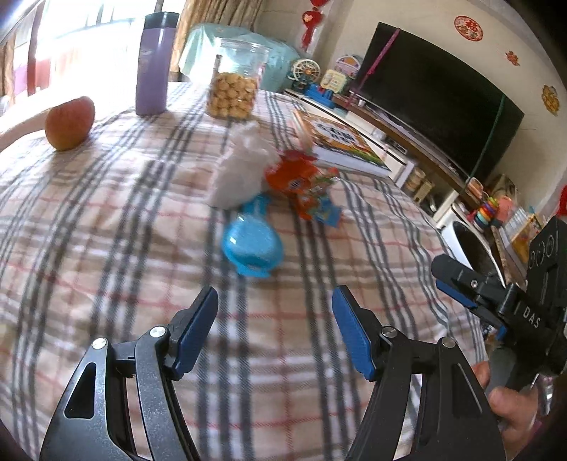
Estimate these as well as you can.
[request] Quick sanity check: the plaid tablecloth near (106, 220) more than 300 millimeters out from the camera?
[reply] No.
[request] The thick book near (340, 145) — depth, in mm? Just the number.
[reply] 338
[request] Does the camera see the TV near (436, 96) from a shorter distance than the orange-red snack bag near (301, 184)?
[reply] No.
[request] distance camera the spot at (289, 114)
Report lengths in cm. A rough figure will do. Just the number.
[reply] 46
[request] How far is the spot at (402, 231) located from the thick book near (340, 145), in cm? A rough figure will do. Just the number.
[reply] 18
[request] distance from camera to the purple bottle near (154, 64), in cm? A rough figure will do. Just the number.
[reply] 24
